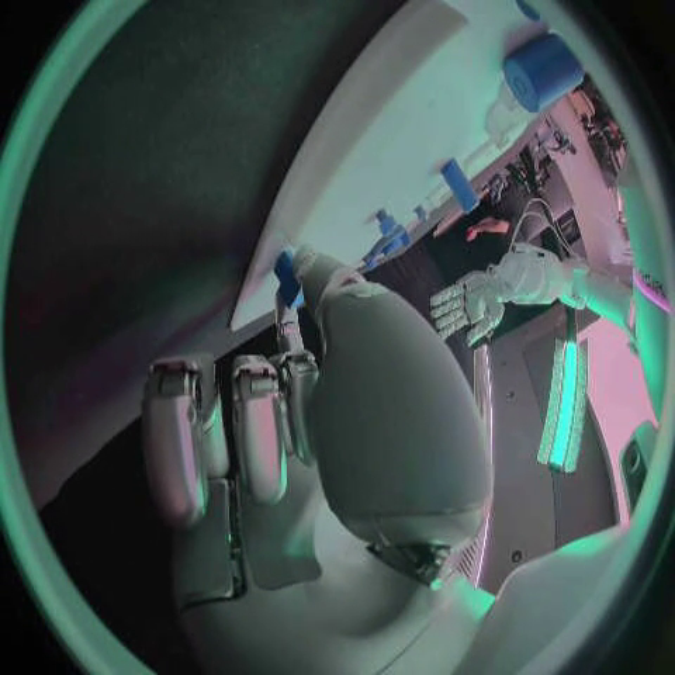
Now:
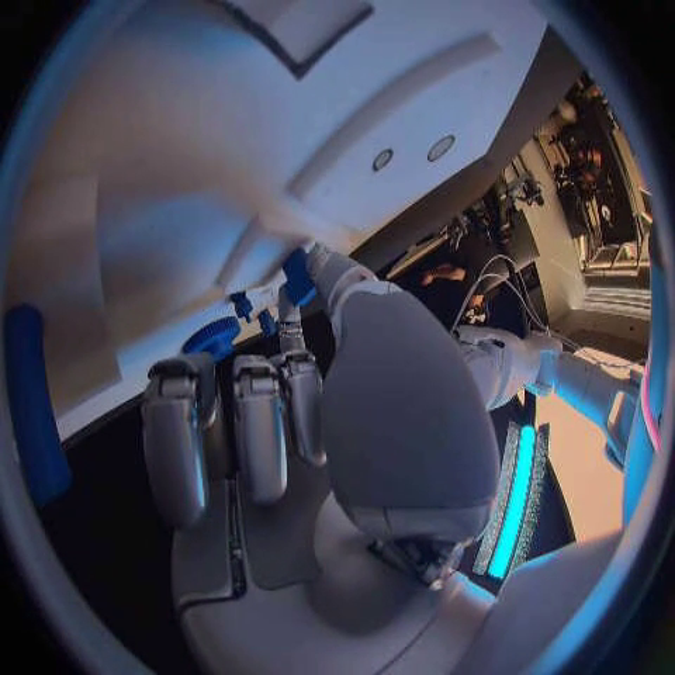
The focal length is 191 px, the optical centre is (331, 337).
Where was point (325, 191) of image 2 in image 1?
[472, 165]
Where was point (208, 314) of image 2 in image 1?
[405, 216]
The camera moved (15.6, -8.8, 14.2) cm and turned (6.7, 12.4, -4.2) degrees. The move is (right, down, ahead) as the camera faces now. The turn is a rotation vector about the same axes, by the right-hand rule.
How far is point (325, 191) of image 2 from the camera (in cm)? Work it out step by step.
In image 1: (472, 165)
Lens distortion: too large to triangulate
Depth by eye: about 8.1 cm
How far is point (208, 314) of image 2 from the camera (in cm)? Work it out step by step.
In image 1: (405, 216)
Lens distortion: too large to triangulate
Depth by eye: about 13.2 cm
